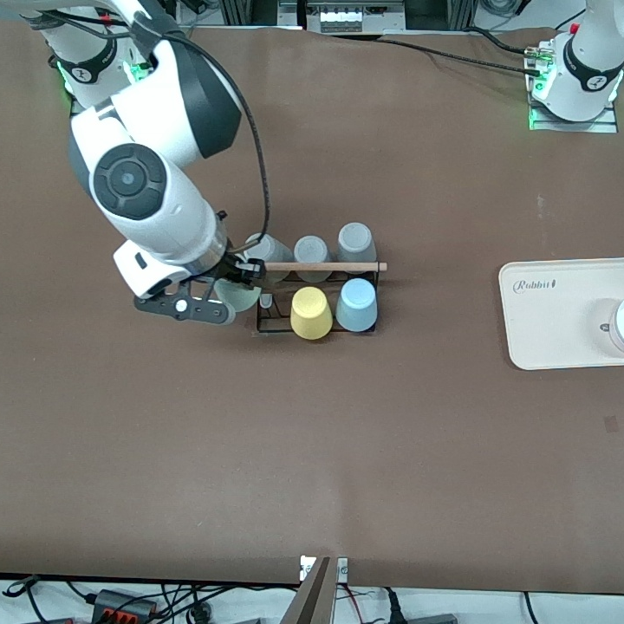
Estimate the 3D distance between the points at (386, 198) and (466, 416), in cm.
48.0
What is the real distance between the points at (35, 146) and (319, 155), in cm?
62.8
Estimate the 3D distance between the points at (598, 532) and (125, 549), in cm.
82.3
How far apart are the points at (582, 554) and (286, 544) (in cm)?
51.2
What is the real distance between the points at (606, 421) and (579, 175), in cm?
52.4
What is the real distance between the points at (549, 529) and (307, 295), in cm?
58.8
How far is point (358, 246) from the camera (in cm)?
98.0
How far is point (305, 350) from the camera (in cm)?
109.5
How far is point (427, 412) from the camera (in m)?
1.06
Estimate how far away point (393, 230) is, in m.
1.18
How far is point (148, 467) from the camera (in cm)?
102.2
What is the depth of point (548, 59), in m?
1.25
